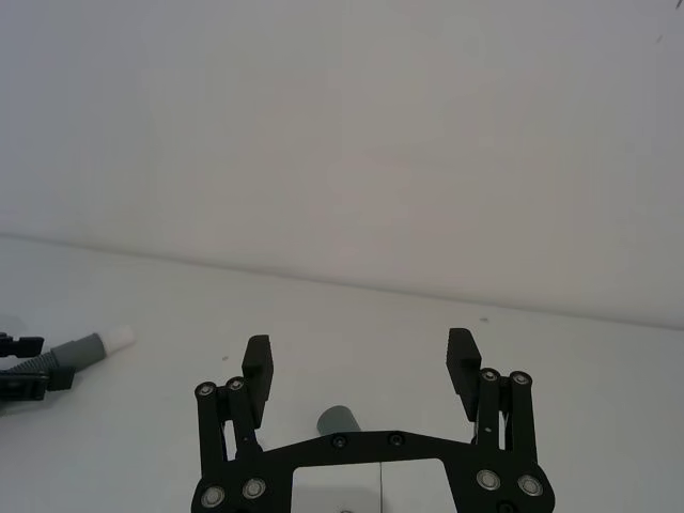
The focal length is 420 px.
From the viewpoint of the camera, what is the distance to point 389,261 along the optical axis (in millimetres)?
513

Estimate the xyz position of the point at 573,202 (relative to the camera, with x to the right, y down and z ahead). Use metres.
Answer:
(0.242, -0.057, 0.440)

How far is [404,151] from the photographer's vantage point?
0.448 metres

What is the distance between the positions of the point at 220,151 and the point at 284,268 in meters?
0.164

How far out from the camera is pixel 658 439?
1.083 ft

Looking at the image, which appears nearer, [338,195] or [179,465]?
[179,465]

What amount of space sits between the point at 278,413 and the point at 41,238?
47.0cm

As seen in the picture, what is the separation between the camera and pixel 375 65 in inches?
16.26

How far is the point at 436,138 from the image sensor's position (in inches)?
17.15

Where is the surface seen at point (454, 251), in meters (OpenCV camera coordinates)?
(0.129, -0.006, 0.492)

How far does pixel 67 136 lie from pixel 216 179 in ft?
0.624

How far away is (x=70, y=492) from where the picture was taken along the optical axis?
0.270 metres

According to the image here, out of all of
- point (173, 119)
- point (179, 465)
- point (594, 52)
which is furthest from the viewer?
point (173, 119)

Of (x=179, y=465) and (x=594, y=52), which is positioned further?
(x=594, y=52)

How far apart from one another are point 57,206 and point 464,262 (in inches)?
21.03

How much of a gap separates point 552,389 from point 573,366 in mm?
44

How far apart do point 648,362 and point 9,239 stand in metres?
0.767

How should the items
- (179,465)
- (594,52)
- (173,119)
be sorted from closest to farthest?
(179,465) → (594,52) → (173,119)

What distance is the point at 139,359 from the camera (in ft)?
1.233

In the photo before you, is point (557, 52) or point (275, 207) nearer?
point (557, 52)

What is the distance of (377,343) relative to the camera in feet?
1.338

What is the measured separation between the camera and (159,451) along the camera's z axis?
0.300 m

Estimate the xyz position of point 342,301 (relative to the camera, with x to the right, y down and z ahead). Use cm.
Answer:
(-0.2, 4.9, 46.0)
